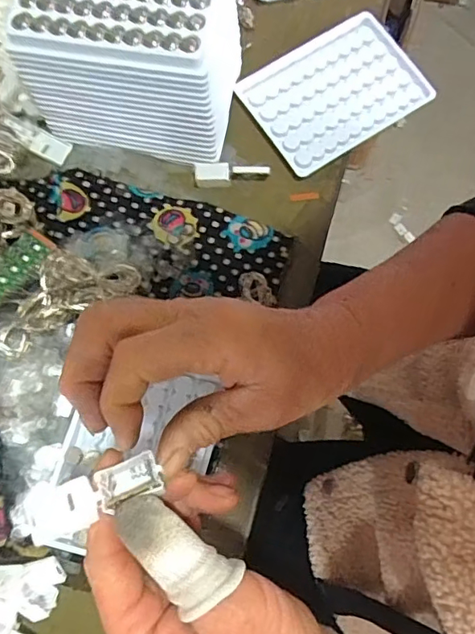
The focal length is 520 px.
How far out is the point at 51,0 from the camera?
1.118 feet

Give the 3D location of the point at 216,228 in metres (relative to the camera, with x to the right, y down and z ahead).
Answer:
(-0.013, -0.064, 0.384)

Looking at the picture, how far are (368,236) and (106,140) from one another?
0.827 meters

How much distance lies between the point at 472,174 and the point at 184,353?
1131 millimetres

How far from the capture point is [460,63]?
1228 millimetres

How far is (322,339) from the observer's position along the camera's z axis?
9.37 inches

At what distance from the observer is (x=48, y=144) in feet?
1.346

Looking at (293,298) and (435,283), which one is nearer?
(435,283)

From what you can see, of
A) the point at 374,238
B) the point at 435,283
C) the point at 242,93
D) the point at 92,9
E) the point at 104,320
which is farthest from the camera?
the point at 374,238

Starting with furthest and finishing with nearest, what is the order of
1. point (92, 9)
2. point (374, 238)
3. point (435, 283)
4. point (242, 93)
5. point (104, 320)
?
point (374, 238), point (242, 93), point (92, 9), point (435, 283), point (104, 320)

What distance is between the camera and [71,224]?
391 mm

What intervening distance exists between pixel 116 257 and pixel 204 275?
0.061 m

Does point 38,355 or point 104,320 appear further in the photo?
point 38,355

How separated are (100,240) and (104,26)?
0.135 meters

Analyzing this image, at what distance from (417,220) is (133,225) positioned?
2.905 ft

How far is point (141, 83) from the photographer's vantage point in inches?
13.81

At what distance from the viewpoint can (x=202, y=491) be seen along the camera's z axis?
239 mm

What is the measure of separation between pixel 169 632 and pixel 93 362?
114 mm

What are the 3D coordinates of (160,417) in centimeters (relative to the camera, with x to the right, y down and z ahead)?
(-3.6, 5.0, 25.3)

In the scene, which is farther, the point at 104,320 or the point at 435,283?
the point at 435,283

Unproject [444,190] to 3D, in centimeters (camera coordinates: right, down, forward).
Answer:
(47.6, -28.4, 114.6)

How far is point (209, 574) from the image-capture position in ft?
0.674

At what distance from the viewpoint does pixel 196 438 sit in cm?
23.0
